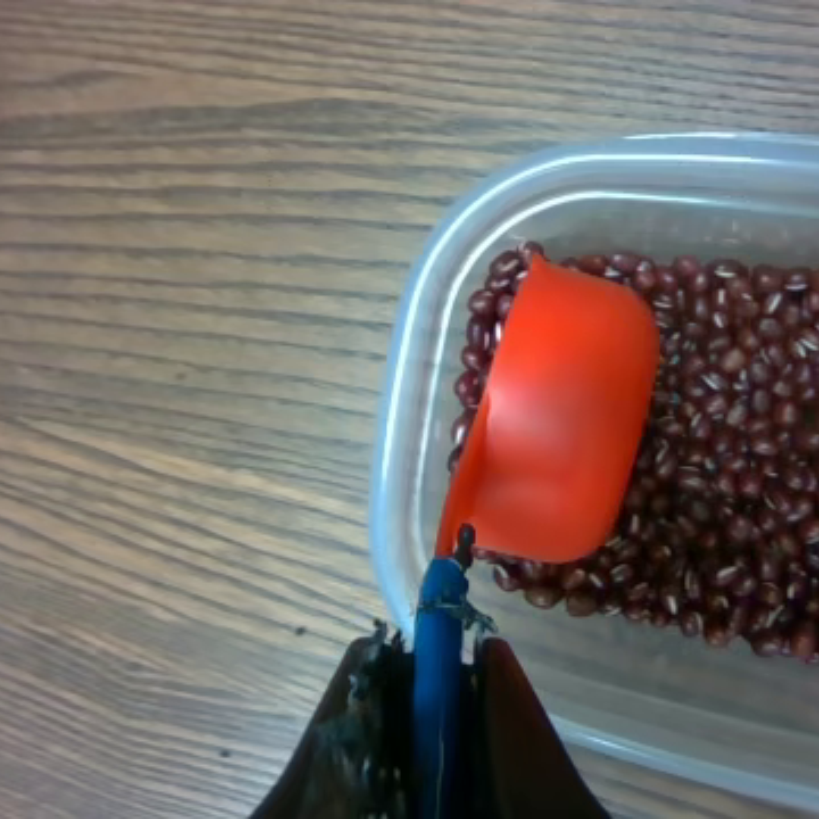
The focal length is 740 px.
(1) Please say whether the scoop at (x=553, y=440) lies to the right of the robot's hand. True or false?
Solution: true
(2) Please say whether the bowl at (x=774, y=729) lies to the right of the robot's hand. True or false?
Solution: true
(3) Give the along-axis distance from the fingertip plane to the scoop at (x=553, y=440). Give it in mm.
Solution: 58 millimetres
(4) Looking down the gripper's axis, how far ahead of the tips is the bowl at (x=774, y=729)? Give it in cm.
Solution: 8 centimetres
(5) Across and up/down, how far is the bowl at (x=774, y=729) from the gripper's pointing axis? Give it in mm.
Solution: right 88 millimetres; down 95 millimetres
